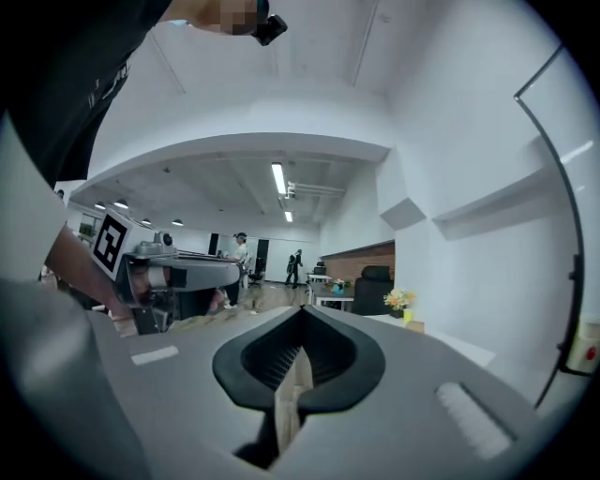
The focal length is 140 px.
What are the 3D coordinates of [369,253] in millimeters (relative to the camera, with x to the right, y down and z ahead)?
(1075, 228, 2092)

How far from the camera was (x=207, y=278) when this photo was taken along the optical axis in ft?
0.44

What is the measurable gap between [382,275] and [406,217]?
724mm

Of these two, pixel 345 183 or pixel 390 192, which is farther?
pixel 345 183

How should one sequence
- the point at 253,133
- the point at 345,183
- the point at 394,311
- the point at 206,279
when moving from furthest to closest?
1. the point at 345,183
2. the point at 253,133
3. the point at 394,311
4. the point at 206,279

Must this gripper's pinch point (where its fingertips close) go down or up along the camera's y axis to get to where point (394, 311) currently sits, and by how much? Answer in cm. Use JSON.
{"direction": "down", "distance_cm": 50.1}

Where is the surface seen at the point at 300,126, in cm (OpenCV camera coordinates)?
(-0.6, -94.5, 100.3)

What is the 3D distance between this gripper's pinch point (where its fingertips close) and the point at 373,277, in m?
1.66

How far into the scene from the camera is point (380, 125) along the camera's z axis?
103.0 centimetres

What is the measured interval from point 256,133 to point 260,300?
335.8 centimetres

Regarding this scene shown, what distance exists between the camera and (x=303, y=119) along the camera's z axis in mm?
1016

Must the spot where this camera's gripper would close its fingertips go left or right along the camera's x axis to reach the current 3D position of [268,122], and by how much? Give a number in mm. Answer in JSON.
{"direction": "left", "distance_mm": 275}

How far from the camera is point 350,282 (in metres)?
2.50

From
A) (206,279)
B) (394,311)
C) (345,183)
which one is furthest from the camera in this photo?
(345,183)

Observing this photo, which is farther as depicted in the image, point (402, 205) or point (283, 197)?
point (283, 197)

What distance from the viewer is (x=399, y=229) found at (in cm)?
115.3

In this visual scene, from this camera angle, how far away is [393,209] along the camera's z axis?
1042 mm

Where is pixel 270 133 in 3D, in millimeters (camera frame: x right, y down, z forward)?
(-260, -894, 1027)

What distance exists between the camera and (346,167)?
8.856ft

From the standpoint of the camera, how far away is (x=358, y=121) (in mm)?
1027

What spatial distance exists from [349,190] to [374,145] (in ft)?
6.71

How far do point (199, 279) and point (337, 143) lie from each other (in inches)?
52.75

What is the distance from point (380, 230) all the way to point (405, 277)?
2.461ft

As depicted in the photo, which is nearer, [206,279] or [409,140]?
[206,279]

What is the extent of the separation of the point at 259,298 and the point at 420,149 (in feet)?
13.03

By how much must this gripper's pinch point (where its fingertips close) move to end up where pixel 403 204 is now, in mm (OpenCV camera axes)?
(778, -311, 813)

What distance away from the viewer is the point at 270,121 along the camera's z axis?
3.319 ft
